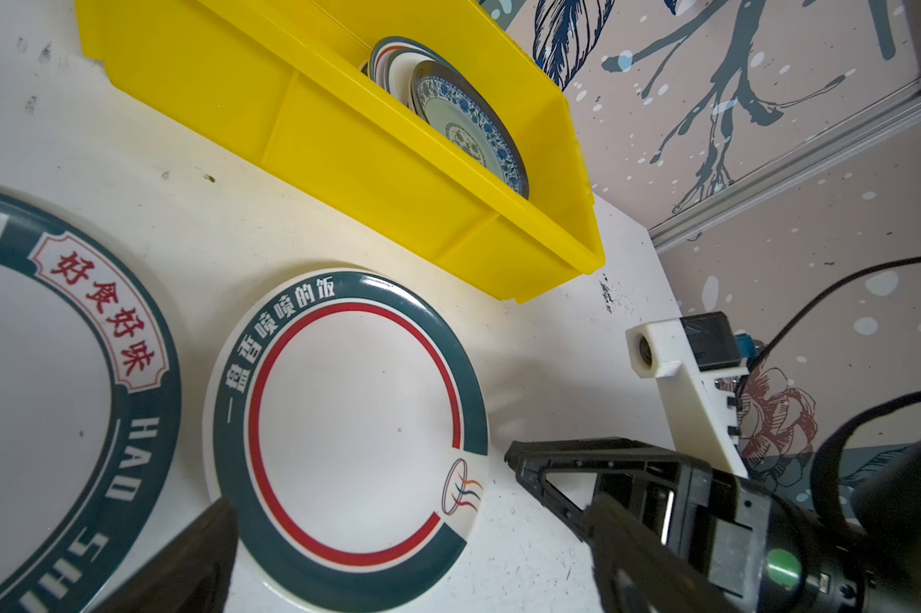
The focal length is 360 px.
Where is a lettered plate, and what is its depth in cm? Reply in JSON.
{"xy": [344, 428], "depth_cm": 21.1}
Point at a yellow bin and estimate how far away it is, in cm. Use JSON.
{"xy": [249, 69], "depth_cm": 19.1}
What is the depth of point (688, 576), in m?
0.07
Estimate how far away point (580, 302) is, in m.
0.46
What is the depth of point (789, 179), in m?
0.63
